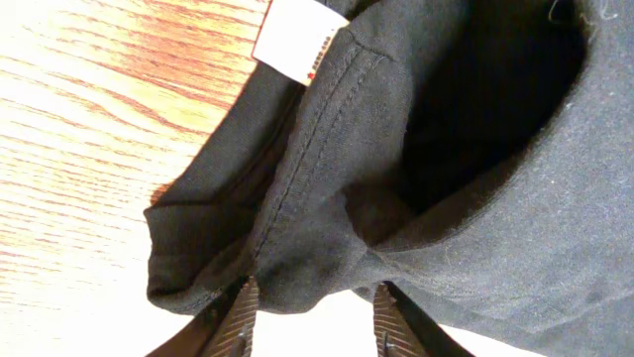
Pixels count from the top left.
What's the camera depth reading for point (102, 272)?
5.4 inches.
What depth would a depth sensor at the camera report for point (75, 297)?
5.5 inches.
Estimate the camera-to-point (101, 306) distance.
5.6 inches.
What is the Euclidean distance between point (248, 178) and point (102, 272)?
3.0 inches.
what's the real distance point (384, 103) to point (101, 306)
5.9 inches.
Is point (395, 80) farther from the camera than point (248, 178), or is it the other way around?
Point (248, 178).
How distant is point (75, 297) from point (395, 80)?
6.4 inches.
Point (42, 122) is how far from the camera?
4.6 inches.
